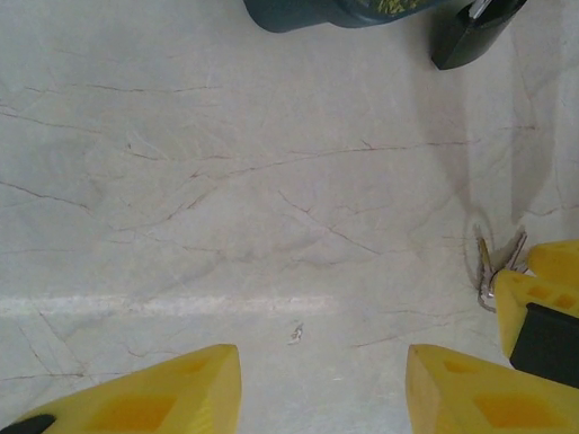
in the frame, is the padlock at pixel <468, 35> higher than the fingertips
yes

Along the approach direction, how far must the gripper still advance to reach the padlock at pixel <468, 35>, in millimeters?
111

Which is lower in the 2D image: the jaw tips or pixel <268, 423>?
pixel <268, 423>

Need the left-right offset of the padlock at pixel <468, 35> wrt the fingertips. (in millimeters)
right: 56

